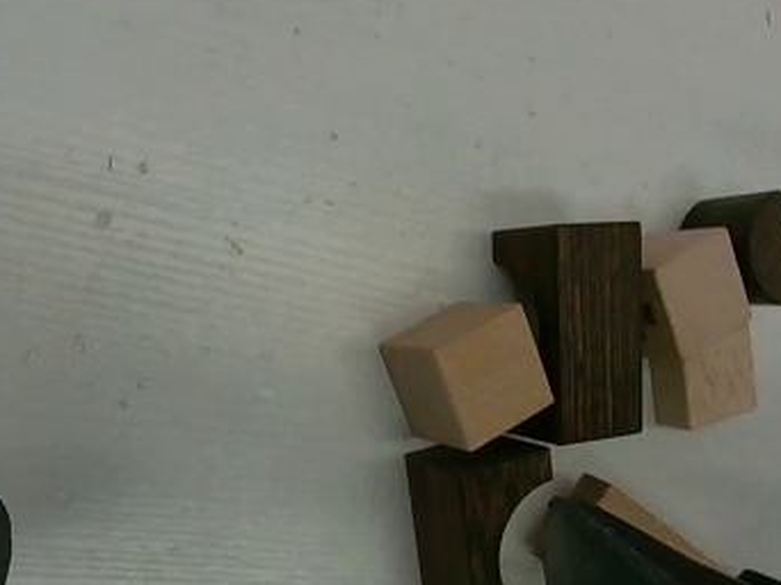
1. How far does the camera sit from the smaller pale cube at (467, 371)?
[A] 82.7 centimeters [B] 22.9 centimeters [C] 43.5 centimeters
B
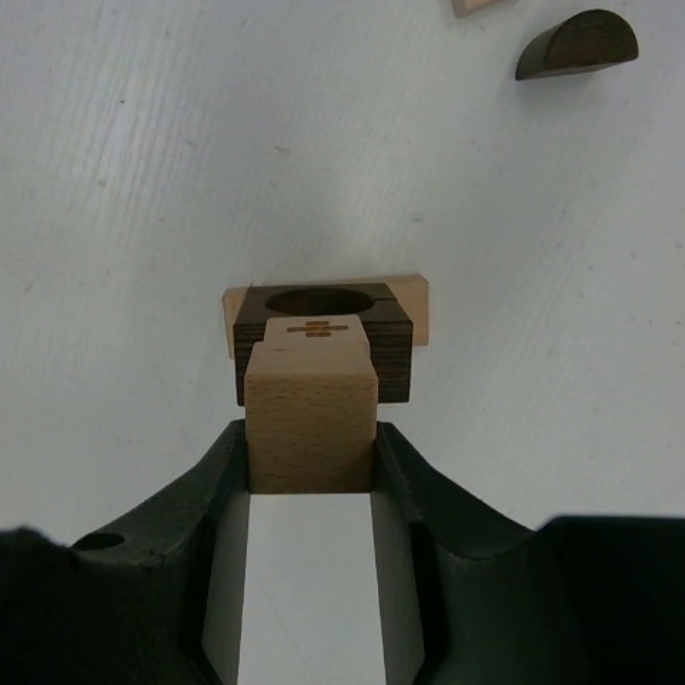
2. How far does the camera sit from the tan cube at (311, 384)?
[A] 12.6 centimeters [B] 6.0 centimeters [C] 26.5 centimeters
A
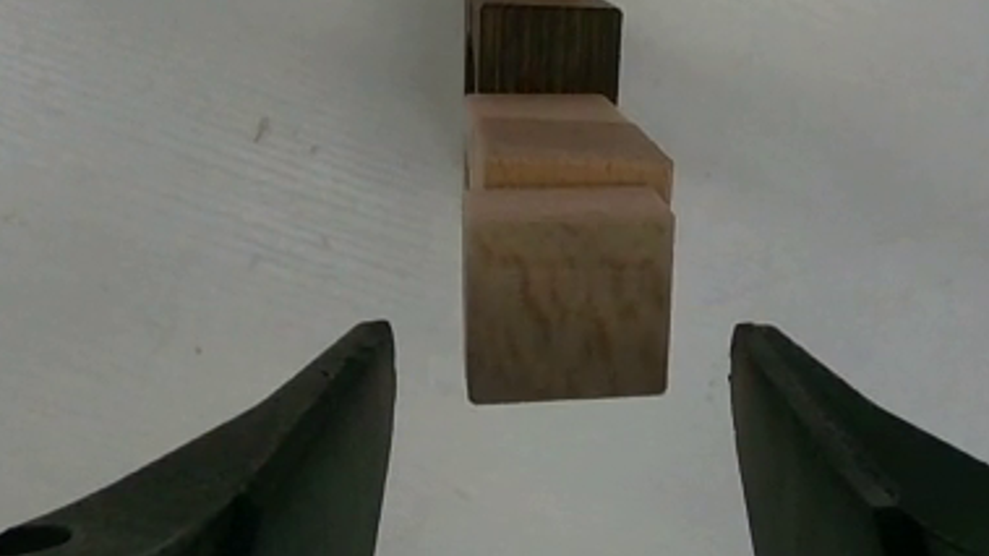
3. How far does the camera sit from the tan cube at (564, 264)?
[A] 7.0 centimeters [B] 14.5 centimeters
B
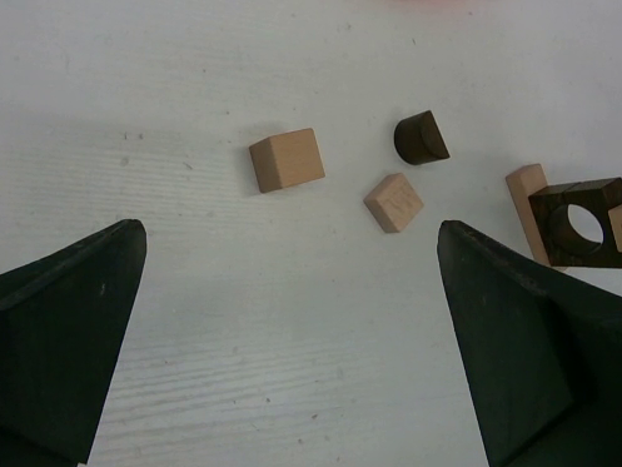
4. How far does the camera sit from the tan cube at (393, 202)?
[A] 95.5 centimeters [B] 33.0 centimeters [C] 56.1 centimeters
B
